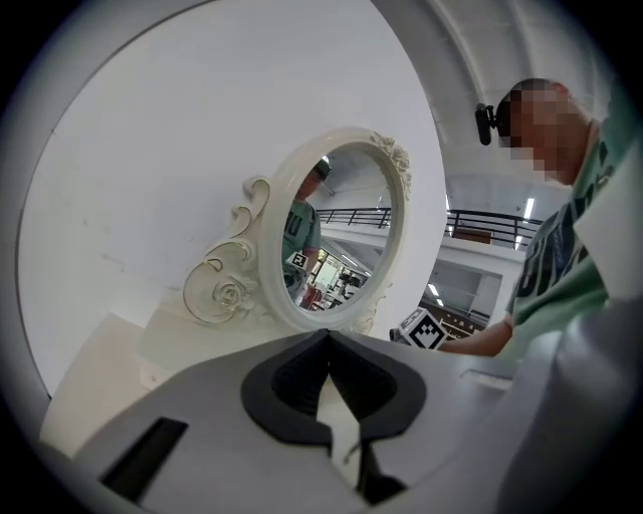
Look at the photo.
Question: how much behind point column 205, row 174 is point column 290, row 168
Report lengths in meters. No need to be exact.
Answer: 0.07 m

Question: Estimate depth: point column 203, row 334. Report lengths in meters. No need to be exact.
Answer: 0.25 m

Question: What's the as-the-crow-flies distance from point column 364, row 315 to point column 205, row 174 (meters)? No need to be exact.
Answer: 0.64 m

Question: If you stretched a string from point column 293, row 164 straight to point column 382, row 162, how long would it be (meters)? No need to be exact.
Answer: 0.36 m

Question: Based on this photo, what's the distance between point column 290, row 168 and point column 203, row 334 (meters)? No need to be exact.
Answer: 0.40 m

